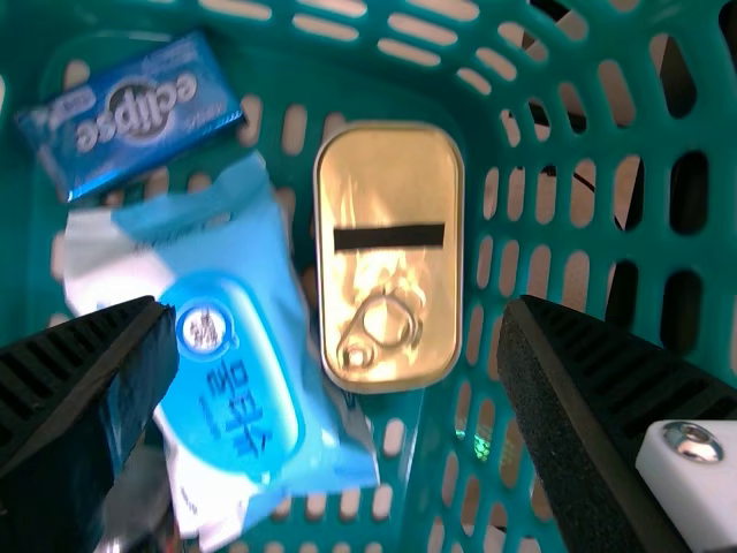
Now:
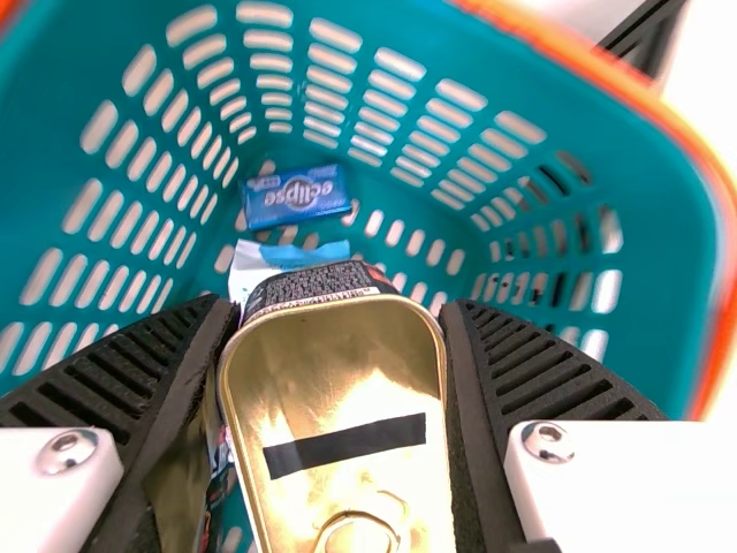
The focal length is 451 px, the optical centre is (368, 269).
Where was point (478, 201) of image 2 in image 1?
[466, 40]
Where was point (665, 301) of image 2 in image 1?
out of view
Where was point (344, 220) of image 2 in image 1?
[242, 138]
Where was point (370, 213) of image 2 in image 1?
[282, 114]
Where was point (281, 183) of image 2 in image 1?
[98, 100]
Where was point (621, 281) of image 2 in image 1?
out of view
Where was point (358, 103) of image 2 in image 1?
out of view
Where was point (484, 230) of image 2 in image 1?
[486, 93]
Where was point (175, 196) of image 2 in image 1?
out of view
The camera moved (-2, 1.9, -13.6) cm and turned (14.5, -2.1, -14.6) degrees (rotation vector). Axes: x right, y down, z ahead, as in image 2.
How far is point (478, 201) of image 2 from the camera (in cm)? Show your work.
Match in image 1: (466, 40)
Lens distortion: small
With the camera's turn undone = (466, 40) rotated by (-14.5, 2.1, 14.6) degrees = (512, 198)
Parallax in x = 512 − 478 = 34 px
Pixels from centre = 512 − 368 = 144 px
Depth = (focal length × move right − pixels from centre × move ahead) / parallax = (451 × (-2) − 144 × (-13.6)) / 34 = (-902 − (-1958.4)) / 34 = 1056.4 / 34 = 31.1 cm
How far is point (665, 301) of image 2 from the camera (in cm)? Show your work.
Match in image 1: out of view, so can't triangulate
Depth ≈ 17.6 cm
